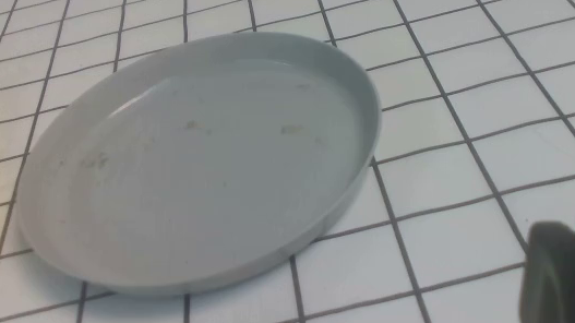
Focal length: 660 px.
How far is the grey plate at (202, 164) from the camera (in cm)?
32.8
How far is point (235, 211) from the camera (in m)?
0.325
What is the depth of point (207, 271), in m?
0.300
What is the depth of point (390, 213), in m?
0.309
